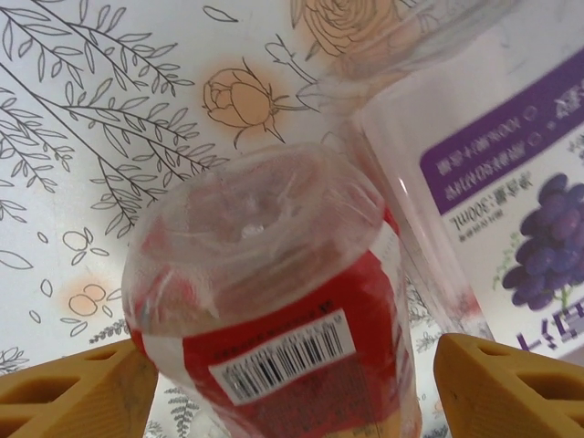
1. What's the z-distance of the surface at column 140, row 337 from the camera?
0.069 m.
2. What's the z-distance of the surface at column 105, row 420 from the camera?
0.070 m.
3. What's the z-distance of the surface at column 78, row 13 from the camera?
0.085 m.
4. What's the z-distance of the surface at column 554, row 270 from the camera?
0.100 m.
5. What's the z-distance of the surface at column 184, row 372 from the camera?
0.066 m.
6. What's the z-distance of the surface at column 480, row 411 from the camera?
0.072 m.
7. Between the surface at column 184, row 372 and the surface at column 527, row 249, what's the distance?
0.090 m.
